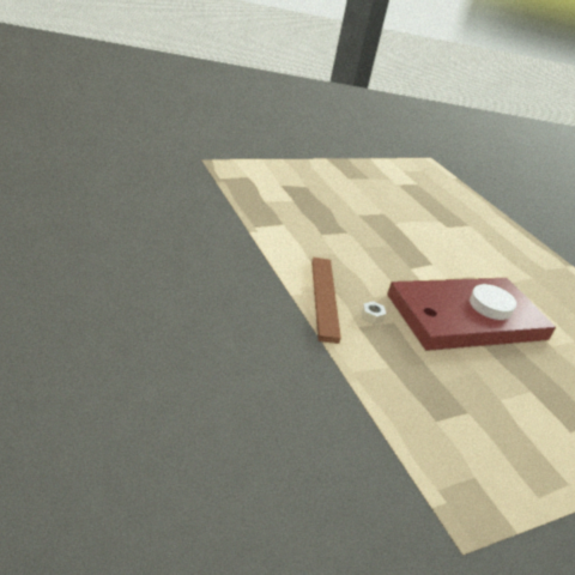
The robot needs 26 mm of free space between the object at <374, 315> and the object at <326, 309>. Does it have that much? nope
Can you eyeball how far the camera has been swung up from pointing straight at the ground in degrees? around 55 deg
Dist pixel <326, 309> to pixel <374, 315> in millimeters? around 29 mm
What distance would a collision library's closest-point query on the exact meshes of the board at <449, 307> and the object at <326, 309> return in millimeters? around 37 mm
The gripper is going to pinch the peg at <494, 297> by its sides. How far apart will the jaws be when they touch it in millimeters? around 28 mm
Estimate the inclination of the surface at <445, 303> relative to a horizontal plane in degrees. around 0 deg
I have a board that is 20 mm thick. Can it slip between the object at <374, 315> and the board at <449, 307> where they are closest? nope
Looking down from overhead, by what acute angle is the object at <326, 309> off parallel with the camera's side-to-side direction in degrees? around 89 deg
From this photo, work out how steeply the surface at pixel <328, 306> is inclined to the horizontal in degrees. around 0 deg
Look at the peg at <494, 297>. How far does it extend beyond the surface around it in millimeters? around 7 mm
